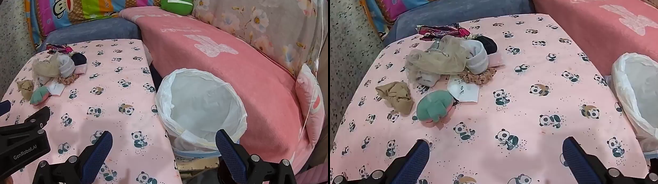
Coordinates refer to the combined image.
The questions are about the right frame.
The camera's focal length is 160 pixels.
the grey sock located at 478,57–the white paper scrap located at 463,90 distance (cm) = 6.7
the grey sock located at 478,57 width, estimated (cm) = 3.6
the scrunchie located at 478,77 distance from viewpoint (cm) = 30.7
